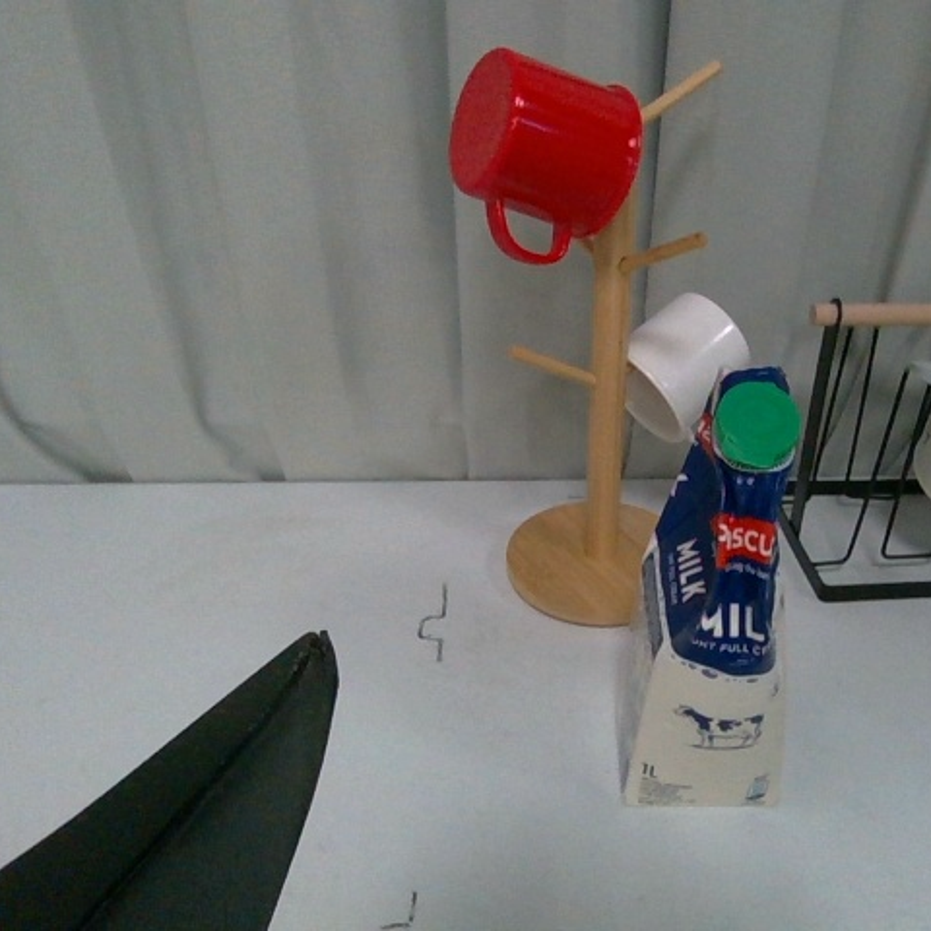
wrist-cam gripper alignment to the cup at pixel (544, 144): 1.9 cm to the left and 2.7 cm up
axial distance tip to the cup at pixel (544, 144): 28.4 cm
